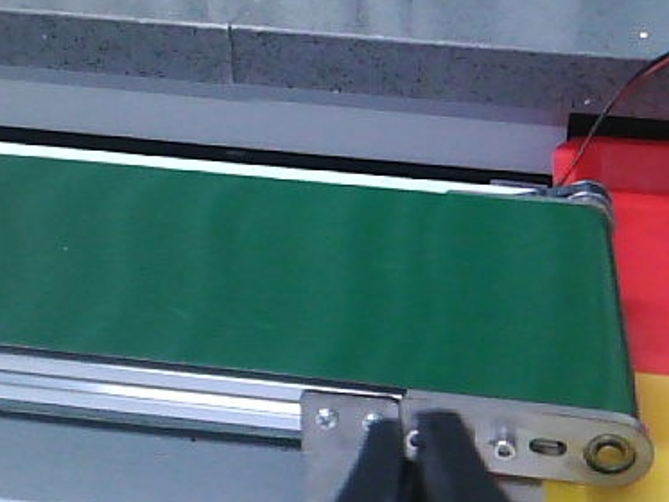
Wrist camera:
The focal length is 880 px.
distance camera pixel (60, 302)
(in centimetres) Approximately 33.8 cm.
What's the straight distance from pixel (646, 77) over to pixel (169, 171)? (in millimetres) Somewhere around 289 mm.
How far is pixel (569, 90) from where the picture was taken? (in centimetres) It's about 54.1 cm away.
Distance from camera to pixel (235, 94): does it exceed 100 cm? No.
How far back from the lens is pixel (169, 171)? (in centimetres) I'd estimate 43.7 cm.
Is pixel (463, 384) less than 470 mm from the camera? Yes.
